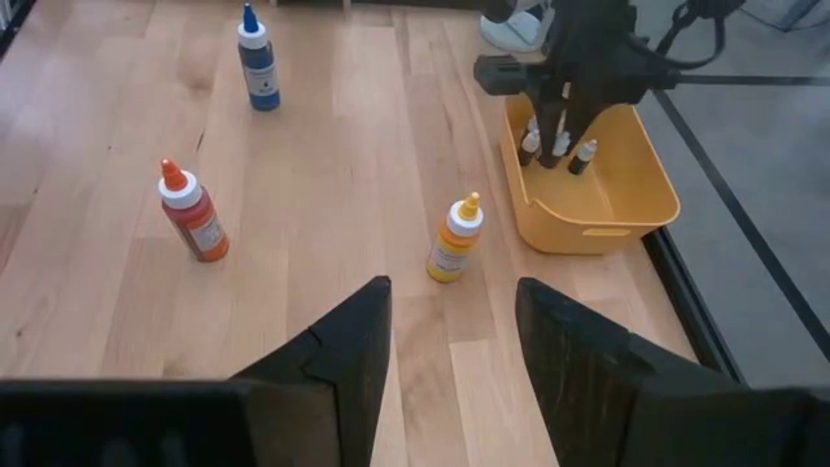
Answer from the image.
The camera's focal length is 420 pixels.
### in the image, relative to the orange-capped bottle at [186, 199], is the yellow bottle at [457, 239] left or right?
right

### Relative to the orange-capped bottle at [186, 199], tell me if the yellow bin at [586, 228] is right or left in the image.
right

